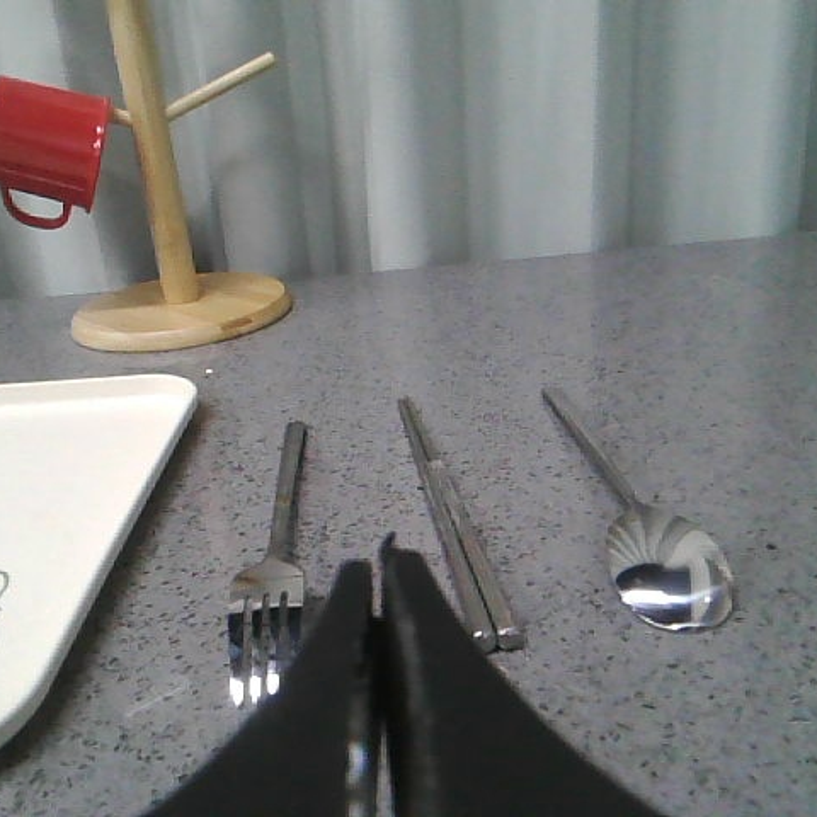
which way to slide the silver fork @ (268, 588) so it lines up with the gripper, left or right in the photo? Right.
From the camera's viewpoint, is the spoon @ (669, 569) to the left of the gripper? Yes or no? No.
